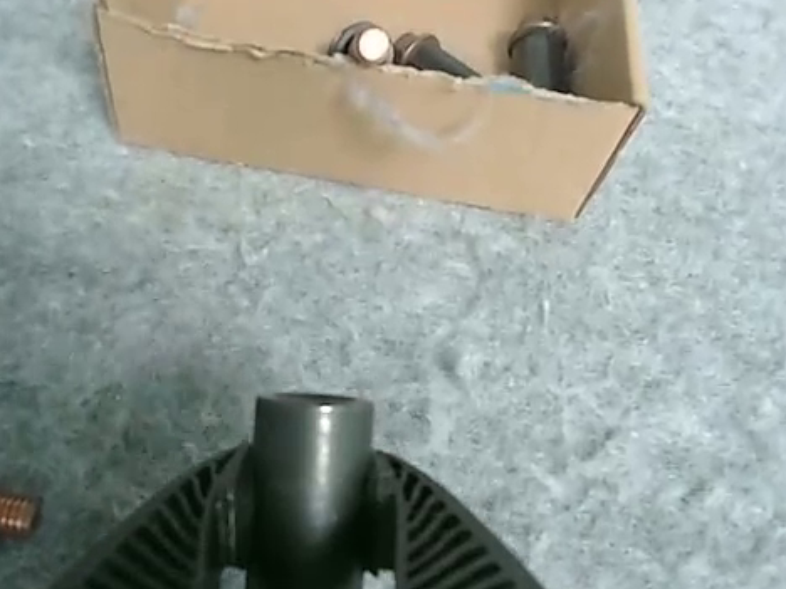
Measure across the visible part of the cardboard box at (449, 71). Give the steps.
Real size: about 15.1 cm
Endpoints: (103, 71), (642, 71)
Size in pixels = 642 - 103 = 539 px
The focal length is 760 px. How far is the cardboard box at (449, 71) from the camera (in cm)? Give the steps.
Distance = focal length * real size / size in pixels = 760 * 15.1 / 539 = 21.3 cm
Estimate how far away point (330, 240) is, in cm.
23.0
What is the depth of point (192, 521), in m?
0.11
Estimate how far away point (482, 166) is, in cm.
22.8
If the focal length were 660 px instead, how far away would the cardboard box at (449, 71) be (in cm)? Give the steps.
Distance = focal length * real size / size in pixels = 660 * 15.1 / 539 = 18.5 cm
